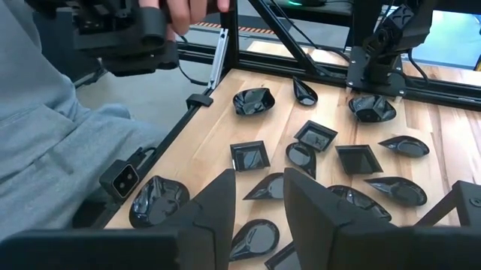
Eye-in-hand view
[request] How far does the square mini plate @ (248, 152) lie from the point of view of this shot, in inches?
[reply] I'd estimate 17.4 inches.
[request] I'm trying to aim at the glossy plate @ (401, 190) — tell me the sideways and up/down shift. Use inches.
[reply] Jog 9.5 inches to the right and 6.0 inches down.
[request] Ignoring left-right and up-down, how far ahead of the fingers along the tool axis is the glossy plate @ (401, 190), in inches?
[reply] The glossy plate @ (401, 190): 8.9 inches.
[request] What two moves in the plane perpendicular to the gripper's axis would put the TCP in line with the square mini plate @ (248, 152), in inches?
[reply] The in-plane displacement from the gripper axis to the square mini plate @ (248, 152) amounts to 0.3 inches to the right and 4.9 inches down.
